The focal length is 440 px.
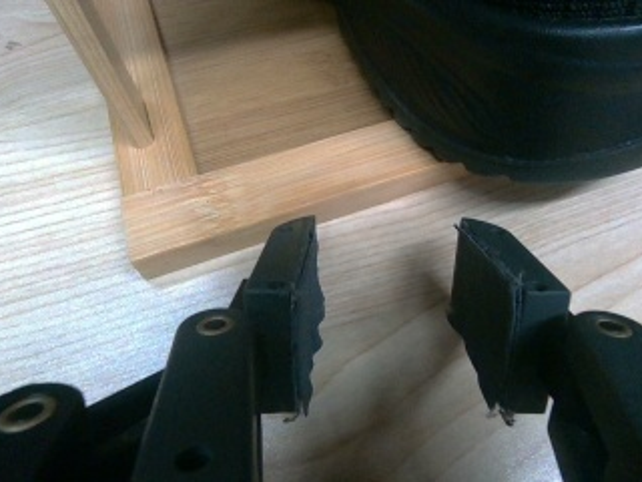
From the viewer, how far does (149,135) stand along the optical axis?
4.79 inches

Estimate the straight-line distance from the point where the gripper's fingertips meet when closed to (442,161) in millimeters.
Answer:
34

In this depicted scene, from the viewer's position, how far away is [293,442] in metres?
0.09

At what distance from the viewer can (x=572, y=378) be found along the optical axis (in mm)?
61

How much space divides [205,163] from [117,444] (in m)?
0.08

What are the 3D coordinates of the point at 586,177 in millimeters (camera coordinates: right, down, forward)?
(62, -15, 98)

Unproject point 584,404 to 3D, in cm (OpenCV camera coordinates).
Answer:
(3.6, 2.3, 5.8)

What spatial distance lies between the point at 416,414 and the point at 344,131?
82mm

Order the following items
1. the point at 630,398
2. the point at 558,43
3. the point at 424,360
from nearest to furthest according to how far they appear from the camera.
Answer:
1. the point at 630,398
2. the point at 558,43
3. the point at 424,360

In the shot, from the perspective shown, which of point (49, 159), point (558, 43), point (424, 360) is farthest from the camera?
point (49, 159)

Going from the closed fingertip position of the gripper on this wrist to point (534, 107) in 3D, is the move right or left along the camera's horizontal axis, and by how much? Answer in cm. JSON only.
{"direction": "right", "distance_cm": 2.8}

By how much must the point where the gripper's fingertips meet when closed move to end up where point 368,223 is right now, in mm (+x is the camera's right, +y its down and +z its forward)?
(-3, -12, 7)

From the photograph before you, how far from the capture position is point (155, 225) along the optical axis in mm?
110

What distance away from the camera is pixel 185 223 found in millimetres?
110

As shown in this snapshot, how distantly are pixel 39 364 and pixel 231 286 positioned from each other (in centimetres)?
4.7

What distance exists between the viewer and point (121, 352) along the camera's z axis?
10.5cm

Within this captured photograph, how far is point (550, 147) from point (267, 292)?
70 mm

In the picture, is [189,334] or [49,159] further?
[49,159]

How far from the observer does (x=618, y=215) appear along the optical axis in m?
0.12

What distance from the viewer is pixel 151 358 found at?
10.4cm

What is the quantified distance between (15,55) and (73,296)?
103mm

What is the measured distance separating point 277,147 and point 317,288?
5.6 centimetres

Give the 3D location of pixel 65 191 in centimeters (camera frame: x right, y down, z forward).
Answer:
(-7.3, -1.4, 12.9)

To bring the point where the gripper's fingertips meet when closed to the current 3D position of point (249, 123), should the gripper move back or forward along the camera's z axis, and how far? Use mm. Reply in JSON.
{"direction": "forward", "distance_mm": 21}

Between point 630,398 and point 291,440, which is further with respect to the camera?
point 291,440

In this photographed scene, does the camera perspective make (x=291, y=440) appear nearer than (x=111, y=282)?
Yes

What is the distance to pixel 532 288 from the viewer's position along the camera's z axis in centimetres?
6.6
